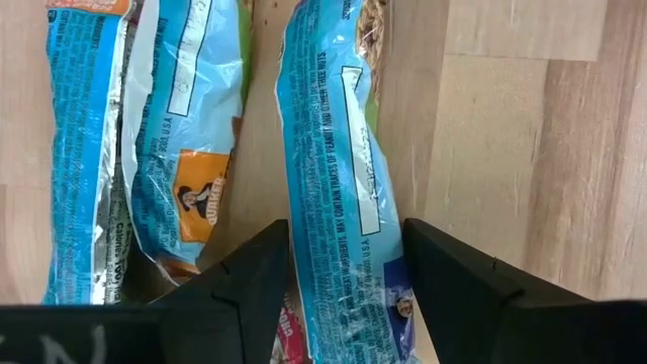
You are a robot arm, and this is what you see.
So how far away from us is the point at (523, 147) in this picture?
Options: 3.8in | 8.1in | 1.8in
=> 3.8in
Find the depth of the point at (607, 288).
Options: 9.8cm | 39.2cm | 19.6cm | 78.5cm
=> 9.8cm
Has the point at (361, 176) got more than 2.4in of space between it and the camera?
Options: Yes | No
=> Yes
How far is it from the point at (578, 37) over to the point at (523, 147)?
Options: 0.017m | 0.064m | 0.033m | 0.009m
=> 0.033m
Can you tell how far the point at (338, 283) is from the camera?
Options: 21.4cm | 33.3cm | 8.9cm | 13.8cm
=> 8.9cm
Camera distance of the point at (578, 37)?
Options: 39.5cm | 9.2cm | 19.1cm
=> 9.2cm
